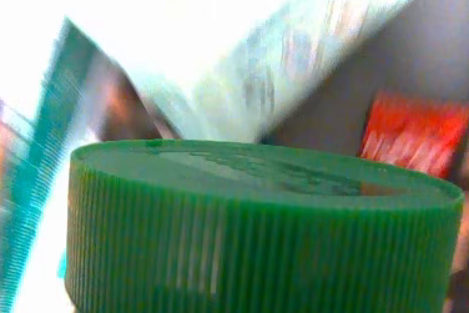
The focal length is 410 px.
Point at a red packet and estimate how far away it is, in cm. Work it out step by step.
Pixel: (415, 127)
Edges: (368, 120), (458, 142)
Size in pixels = √((458 − 368)² + (142 − 120)²) = 93 px
True size ≈ 3.3 cm
Distance from the camera = focal length × true size / size in pixels = 410 × 3.3 / 93 = 14.5 cm
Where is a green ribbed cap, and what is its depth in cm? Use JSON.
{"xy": [260, 253], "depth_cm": 4.8}
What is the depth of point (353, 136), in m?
0.154
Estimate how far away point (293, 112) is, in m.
0.152
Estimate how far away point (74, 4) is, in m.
0.129
